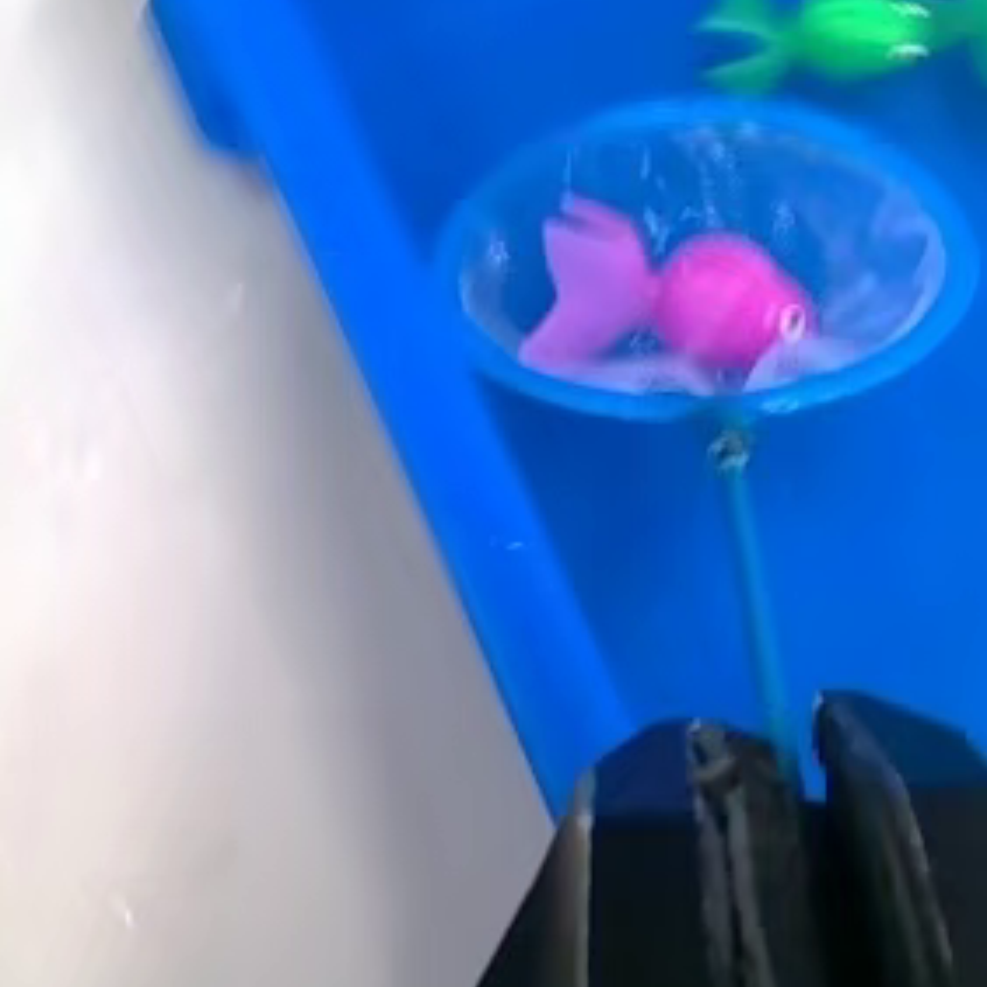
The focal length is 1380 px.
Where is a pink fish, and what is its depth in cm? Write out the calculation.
Pixel: (677, 295)
Edge pixels: (555, 282), (805, 332)
Apparent span = √((805 - 555)² + (332 - 282)²) = 255 px
Actual span ≈ 3.4 cm
Depth = focal length × actual span / apparent span = 1380 × 3.4 / 255 = 18.4 cm
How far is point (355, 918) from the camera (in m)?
0.18
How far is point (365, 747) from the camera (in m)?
0.20
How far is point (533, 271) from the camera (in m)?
0.18
